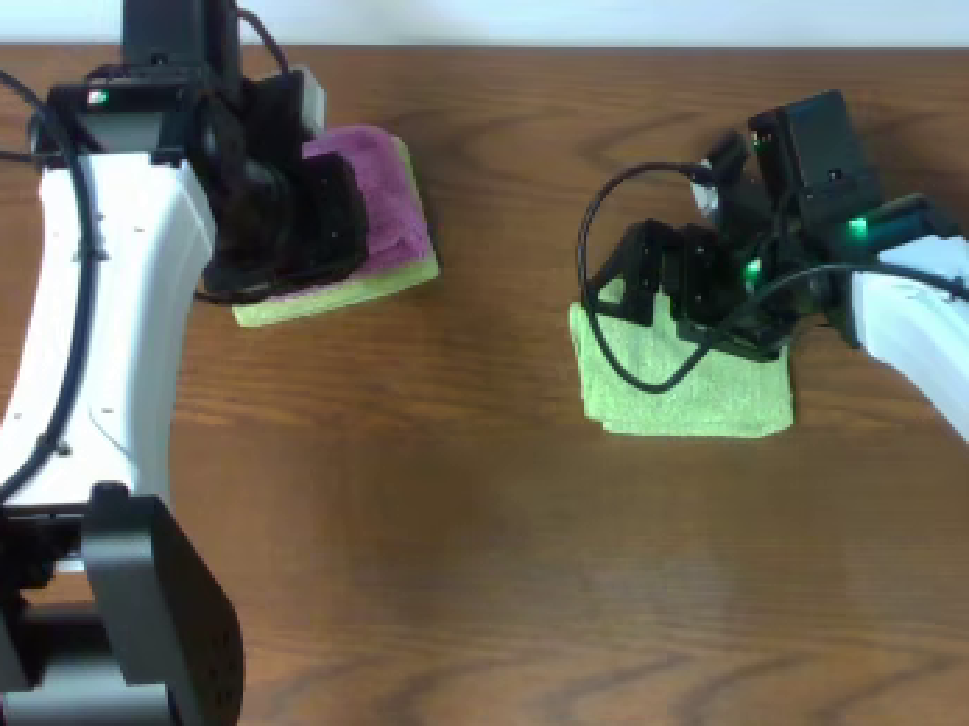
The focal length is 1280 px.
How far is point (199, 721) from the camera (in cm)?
50.6
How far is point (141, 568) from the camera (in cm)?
46.3
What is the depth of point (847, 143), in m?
0.736
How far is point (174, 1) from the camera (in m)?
0.636
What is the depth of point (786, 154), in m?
0.752
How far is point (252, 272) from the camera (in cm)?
75.6
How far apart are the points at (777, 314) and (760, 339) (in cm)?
5.1
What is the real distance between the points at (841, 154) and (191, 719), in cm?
46.8
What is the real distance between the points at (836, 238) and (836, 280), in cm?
2.3
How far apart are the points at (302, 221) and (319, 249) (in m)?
0.021
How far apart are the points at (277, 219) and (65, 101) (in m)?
0.144
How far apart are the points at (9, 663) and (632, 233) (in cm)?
47.1
